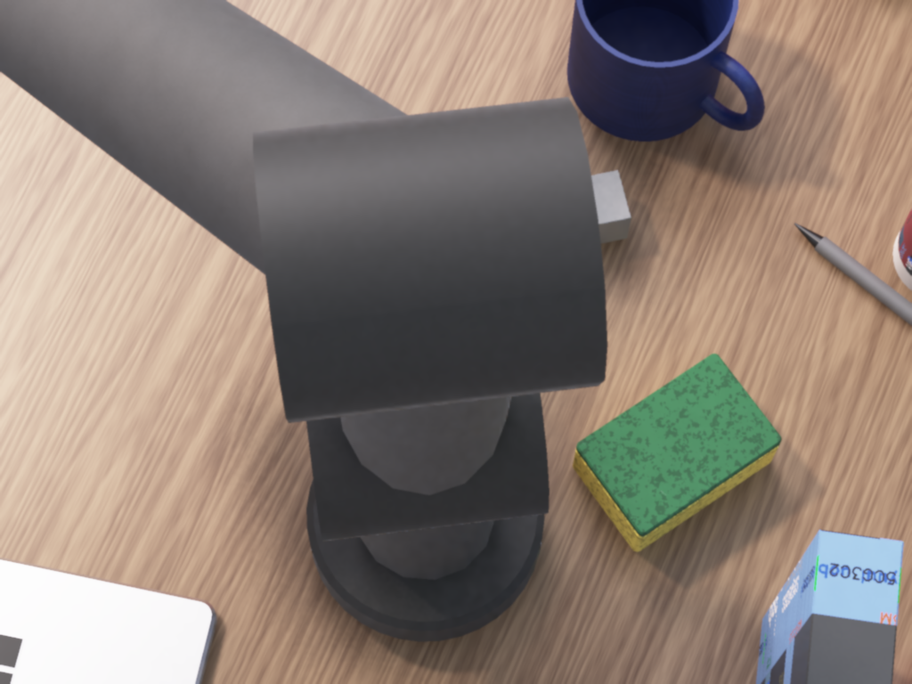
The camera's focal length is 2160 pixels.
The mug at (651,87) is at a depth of 1.191 m.
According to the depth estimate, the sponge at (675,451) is 1.151 m from the camera.
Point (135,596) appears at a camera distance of 1.151 m.
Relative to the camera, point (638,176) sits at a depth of 1.249 m.
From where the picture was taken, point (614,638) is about 1.157 m away.
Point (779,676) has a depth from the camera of 1.053 m.
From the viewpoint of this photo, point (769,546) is 1.175 m away.
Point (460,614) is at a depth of 1.126 m.
